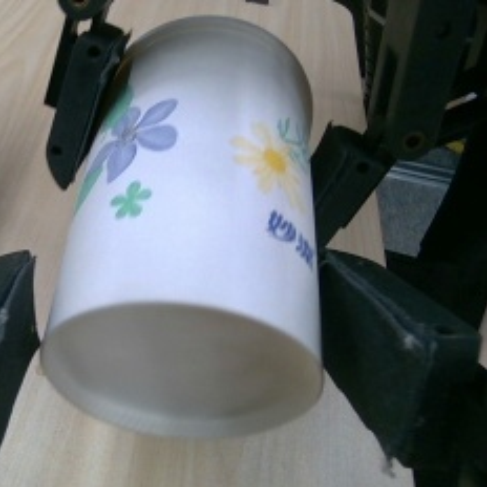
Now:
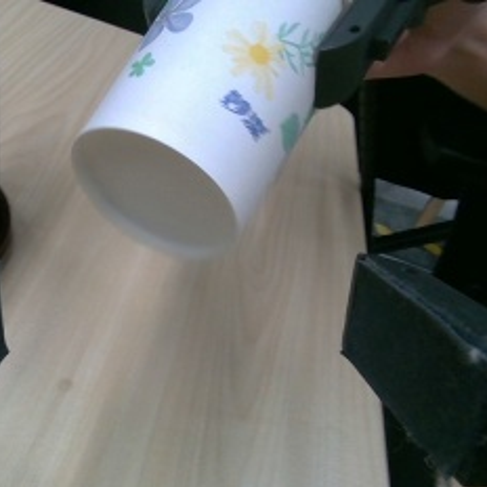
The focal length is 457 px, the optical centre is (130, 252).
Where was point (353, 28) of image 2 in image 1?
moved
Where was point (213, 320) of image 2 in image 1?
hidden
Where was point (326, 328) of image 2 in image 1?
hidden
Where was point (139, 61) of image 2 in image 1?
moved
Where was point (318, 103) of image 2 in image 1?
moved
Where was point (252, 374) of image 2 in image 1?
hidden
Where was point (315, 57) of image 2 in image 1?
moved
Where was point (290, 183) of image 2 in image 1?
hidden
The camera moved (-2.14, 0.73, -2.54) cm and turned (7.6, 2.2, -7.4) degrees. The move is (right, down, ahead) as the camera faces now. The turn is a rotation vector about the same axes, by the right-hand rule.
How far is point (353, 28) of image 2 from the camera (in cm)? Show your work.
In image 1: it moved, so can't triangulate
Depth by eye ≈ 13.4 cm
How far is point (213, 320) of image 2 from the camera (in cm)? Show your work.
In image 1: hidden, so can't triangulate
Depth by eye ≈ 24.6 cm
